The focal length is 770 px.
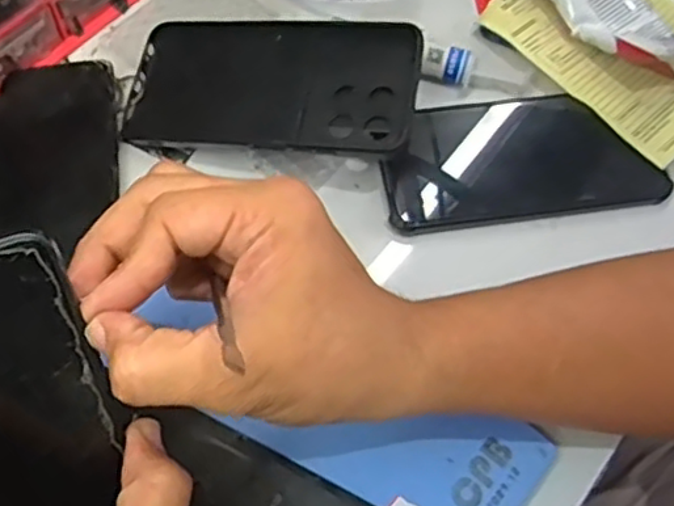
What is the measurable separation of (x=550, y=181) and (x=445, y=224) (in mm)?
66

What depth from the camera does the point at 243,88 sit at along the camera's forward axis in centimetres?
43.8

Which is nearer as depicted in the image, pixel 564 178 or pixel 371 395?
pixel 371 395

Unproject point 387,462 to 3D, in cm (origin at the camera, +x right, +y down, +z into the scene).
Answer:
(2.4, 9.8, 38.0)

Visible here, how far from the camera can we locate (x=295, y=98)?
1.398 ft

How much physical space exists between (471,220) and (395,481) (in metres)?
0.149

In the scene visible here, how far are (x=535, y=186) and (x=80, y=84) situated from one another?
273mm

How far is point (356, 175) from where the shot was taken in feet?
1.469

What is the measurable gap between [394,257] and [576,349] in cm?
13.7

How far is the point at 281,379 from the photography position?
268mm

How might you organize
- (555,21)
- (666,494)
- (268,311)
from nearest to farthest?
(268,311) → (555,21) → (666,494)

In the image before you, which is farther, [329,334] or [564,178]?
[564,178]

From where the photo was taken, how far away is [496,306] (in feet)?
1.061

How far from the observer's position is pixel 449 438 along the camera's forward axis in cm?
38.6

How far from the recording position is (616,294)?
343mm

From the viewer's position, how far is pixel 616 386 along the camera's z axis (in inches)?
13.20

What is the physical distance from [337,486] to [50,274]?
0.175m

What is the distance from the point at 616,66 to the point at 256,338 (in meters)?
0.322

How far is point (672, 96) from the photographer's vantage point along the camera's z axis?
1.541ft

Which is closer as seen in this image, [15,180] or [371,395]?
[371,395]

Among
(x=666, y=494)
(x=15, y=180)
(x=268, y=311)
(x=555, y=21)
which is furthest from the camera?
(x=666, y=494)

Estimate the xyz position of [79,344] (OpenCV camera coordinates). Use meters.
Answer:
(-0.093, 0.032, 0.279)

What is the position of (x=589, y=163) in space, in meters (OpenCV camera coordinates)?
(0.147, -0.053, 0.447)
